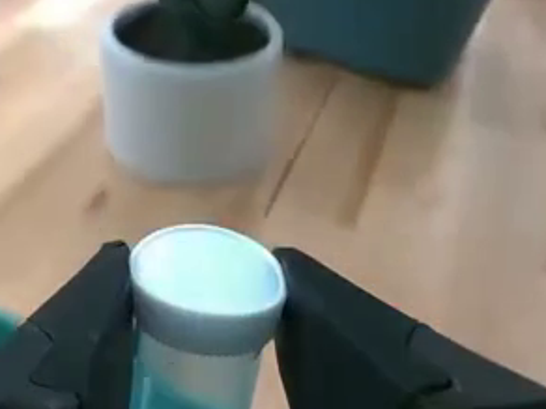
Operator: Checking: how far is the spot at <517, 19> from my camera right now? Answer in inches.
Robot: Close to 21.8 inches.
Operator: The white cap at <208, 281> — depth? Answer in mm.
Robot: Maybe 95 millimeters.
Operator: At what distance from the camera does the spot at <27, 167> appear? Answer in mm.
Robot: 323 millimeters, roughly.
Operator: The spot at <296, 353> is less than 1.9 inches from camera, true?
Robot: No.
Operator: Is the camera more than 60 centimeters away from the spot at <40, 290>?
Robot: No.
